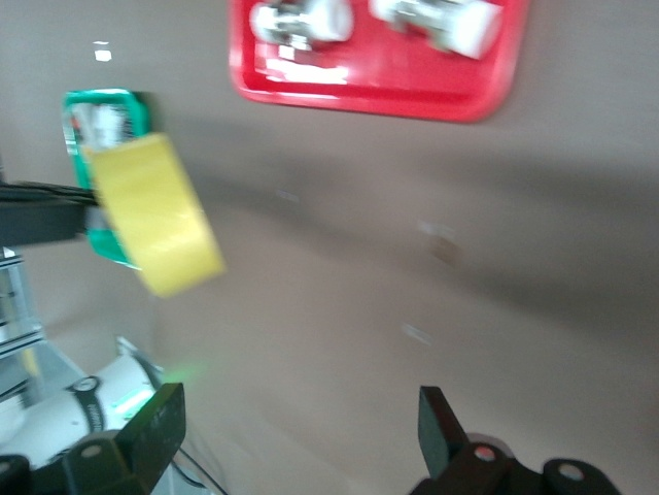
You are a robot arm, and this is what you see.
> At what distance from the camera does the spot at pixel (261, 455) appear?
Roughly 0.75 m.
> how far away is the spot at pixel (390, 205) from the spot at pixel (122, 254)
Roughly 0.63 m.
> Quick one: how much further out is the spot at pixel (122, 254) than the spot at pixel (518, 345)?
Roughly 0.41 m.
